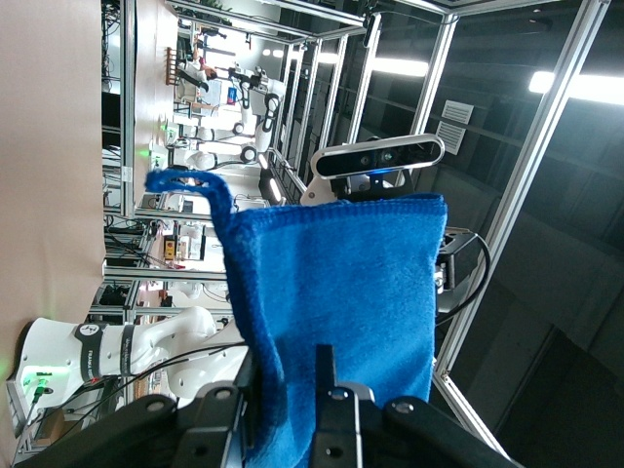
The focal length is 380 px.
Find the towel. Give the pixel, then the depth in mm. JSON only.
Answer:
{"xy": [340, 283], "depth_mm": 150}

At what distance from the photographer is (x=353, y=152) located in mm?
274

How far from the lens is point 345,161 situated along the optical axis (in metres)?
0.27

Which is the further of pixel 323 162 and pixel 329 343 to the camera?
pixel 323 162

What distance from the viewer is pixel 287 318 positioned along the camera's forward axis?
14.3 centimetres

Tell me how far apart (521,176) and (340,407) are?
1241mm

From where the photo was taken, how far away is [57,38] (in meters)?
0.85

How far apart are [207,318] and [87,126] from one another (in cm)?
69.8

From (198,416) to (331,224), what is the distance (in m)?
0.08

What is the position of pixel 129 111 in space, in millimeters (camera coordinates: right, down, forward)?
(-994, -677, 2007)

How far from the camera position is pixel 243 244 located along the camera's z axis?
0.387 feet

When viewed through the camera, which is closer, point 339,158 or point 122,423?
point 122,423

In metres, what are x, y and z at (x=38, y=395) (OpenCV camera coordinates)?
(-0.580, 0.330, 0.786)

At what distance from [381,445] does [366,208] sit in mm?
82

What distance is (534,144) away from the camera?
111.6cm

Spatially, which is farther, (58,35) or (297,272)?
(58,35)

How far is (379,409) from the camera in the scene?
0.384 feet

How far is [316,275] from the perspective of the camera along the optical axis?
145mm
